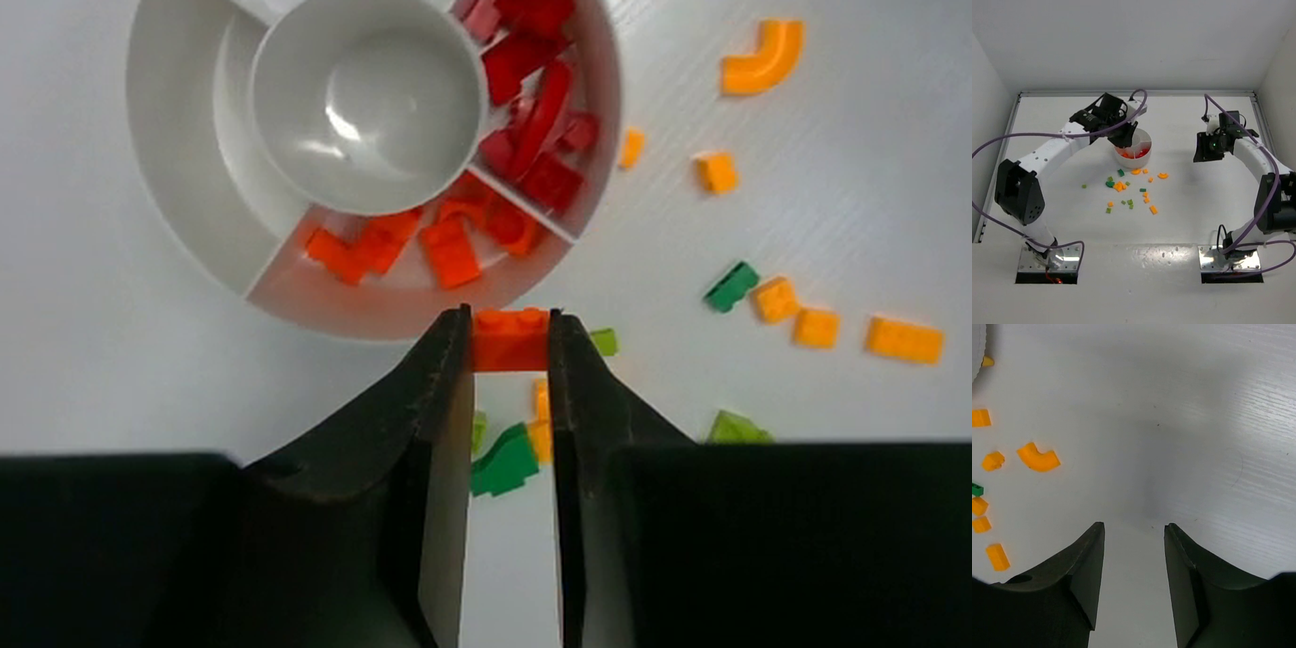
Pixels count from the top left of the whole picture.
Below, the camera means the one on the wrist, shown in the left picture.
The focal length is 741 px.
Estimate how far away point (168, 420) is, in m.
0.319
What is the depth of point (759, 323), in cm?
33.8
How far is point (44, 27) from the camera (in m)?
0.291
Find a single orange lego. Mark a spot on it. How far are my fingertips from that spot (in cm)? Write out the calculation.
Where the fingertips would meet: pixel (511, 328), depth ≈ 14.9 cm
Single orange lego: pixel (511, 336), depth ≈ 14.5 cm
Ahead = object depth - fingertip depth = 14.5 - 14.9 = -0.4 cm
Right of the fingertips ≈ 0.0 cm
Down from the fingertips ≈ 0.1 cm
Straight-line distance = √(ahead² + right² + down²) = √((-0.4)² + 0.0² + 0.1²) = 0.4 cm
